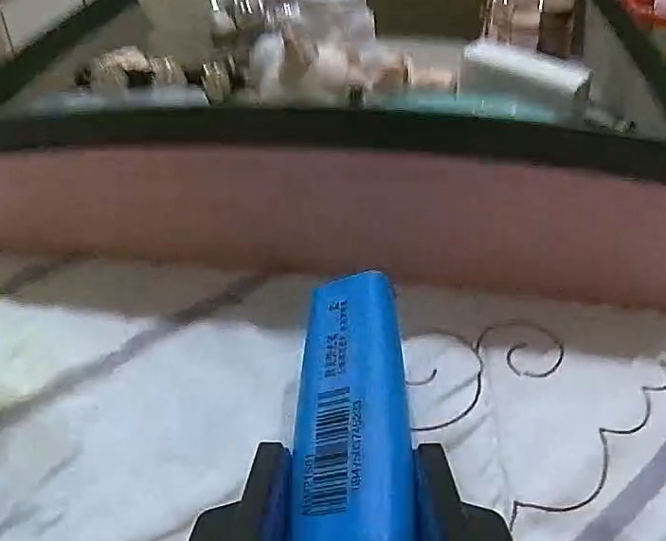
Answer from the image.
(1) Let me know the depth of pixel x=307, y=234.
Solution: About 6.9in from the camera.
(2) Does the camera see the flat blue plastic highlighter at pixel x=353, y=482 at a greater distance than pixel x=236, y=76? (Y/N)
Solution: N
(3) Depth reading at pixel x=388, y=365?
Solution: I'd estimate 4.7in.
